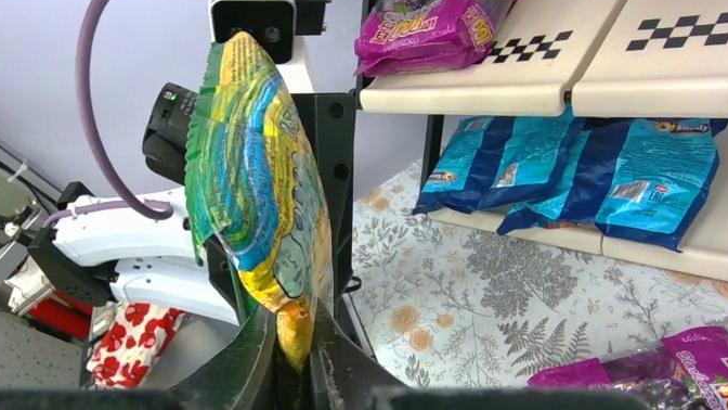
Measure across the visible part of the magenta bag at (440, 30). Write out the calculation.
True size ≈ 13.9 cm
Opposite edges: (361, 30), (496, 30)
Size in pixels = 496 − 361 = 135 px
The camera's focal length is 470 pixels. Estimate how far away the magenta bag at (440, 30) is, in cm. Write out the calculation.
Depth = focal length × true size / size in pixels = 470 × 13.9 / 135 = 48.4 cm
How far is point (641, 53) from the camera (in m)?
0.36
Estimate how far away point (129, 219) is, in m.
0.46
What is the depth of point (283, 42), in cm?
24.5
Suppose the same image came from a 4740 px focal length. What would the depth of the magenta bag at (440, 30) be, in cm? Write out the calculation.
Depth = focal length × true size / size in pixels = 4740 × 13.9 / 135 = 488.0 cm
